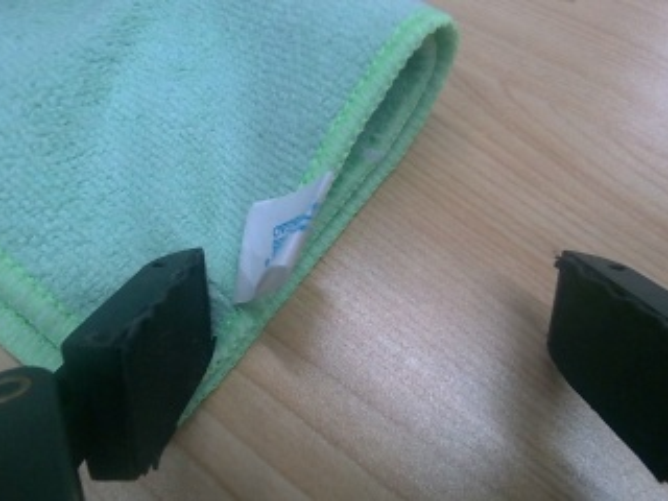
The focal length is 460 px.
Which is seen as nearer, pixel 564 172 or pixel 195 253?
pixel 195 253

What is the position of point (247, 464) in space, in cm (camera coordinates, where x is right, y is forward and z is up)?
(-1.8, 9.4, -4.4)

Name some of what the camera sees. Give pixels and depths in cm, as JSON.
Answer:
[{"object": "white label", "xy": [280, 236], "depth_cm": 8.7}]

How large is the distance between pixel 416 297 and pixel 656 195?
73mm

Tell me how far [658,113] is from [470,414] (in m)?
0.107

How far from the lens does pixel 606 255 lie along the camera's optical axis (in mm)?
112

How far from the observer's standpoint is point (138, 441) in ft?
0.207

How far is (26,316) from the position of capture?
91 mm

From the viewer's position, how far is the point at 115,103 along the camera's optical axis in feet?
0.339

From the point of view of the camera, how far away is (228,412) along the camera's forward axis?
0.323 ft

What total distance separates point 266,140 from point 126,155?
0.033 meters

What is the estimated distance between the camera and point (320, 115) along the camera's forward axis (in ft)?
0.290

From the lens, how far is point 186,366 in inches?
3.05

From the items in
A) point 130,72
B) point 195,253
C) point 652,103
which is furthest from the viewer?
point 652,103

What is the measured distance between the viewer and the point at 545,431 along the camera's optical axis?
0.095 metres

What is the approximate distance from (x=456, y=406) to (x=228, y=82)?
0.086m

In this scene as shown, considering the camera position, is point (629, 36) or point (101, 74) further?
point (629, 36)

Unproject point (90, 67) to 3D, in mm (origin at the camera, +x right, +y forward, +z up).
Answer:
(-58, 108, 43)
